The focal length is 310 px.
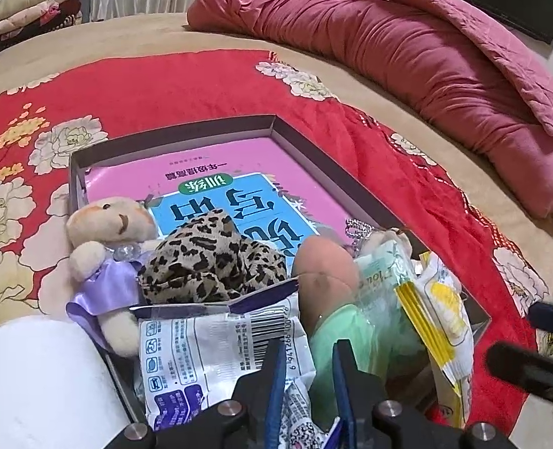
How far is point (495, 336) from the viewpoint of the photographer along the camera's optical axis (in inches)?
7.87

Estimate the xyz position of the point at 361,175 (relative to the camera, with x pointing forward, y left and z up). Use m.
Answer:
(0.317, -0.088, 0.054)

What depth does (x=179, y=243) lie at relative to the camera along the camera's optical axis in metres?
0.13

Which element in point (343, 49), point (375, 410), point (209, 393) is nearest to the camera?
point (375, 410)

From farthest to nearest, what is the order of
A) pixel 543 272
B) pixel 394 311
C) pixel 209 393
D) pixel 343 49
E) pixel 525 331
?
pixel 343 49
pixel 543 272
pixel 525 331
pixel 394 311
pixel 209 393

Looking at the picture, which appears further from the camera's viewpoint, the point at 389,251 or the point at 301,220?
the point at 301,220

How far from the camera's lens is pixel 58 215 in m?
0.22

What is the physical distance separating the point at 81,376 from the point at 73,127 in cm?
35.4

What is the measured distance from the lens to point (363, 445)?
0.191ft

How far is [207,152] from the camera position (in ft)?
0.99

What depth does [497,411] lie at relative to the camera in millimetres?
144

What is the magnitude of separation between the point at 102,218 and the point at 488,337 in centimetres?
28.9

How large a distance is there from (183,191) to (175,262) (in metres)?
0.14

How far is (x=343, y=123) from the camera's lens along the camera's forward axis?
0.43 metres

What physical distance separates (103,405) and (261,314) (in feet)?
0.24

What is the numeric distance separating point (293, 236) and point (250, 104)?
0.27m

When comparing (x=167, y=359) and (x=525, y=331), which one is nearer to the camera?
(x=167, y=359)

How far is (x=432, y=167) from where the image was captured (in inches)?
15.20

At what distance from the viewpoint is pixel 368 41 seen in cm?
64.4

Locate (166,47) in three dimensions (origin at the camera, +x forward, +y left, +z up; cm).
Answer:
(65.1, 28.3, 45.2)

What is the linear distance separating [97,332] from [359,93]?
2.098 feet

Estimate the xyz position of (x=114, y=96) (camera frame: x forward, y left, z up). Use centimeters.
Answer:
(38.9, 24.4, 19.8)
